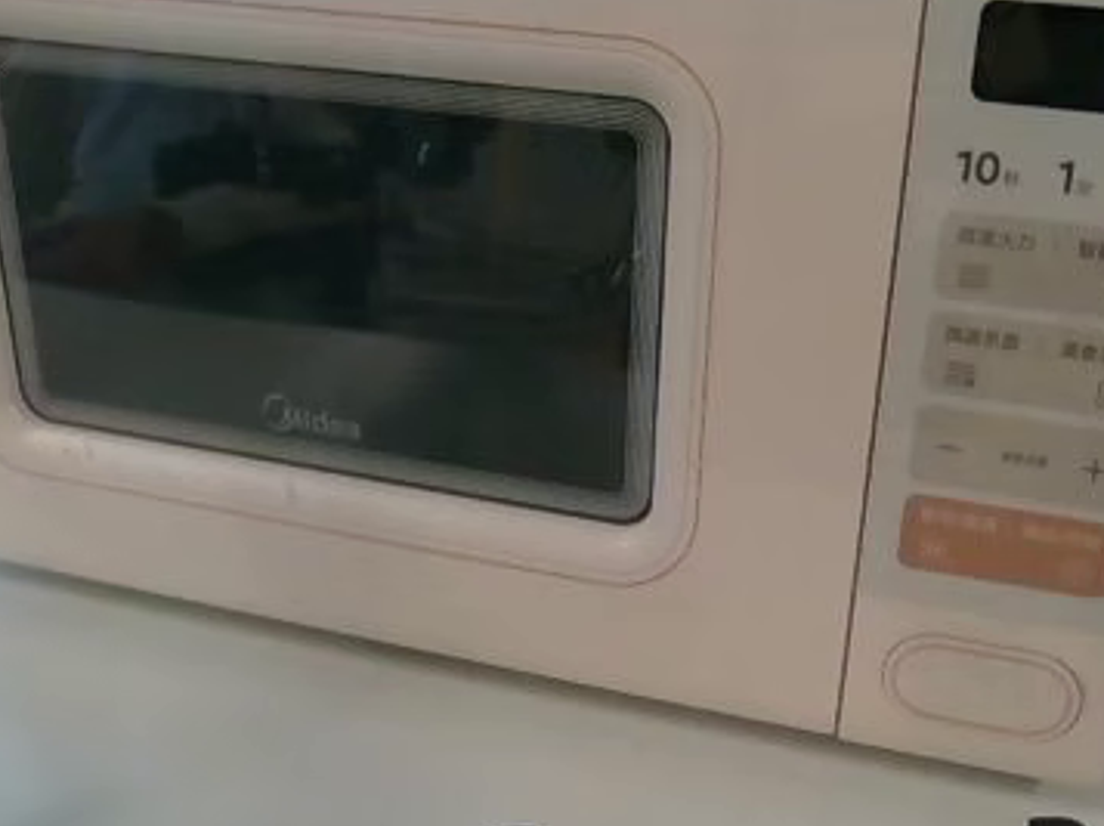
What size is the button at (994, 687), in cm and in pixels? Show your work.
True span ~ 5.7 cm
Opposite edges: (885, 666), (1079, 705)
Span in the image = sqrt((1079 - 885)**2 + (705 - 666)**2) = 198 px
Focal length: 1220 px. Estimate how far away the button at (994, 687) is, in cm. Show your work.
Distance from the camera = focal length * true span / span in the image = 1220 * 5.7 / 198 = 35.1 cm
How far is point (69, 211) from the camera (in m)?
0.38
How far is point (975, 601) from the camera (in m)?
0.35
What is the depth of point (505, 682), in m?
0.42
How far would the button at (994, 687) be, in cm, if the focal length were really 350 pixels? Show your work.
Distance from the camera = focal length * true span / span in the image = 350 * 5.7 / 198 = 10.1 cm
